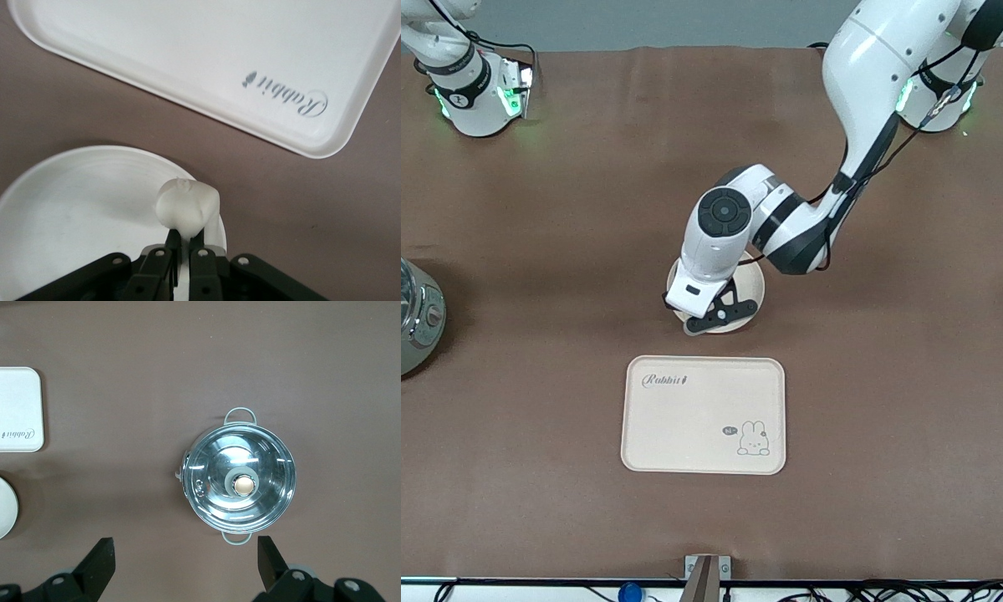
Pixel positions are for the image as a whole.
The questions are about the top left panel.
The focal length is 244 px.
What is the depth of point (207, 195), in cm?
15.6
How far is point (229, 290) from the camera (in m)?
0.11
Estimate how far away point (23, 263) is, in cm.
21.3
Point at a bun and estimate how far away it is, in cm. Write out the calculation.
Location: (187, 203)
Edge pixels: (182, 238), (192, 180)
Span in the image = sqrt((192 - 182)^2 + (238 - 180)^2) = 59 px
True span ≈ 3.8 cm
Distance = focal length * true span / span in the image = 244 * 3.8 / 59 = 15.7 cm
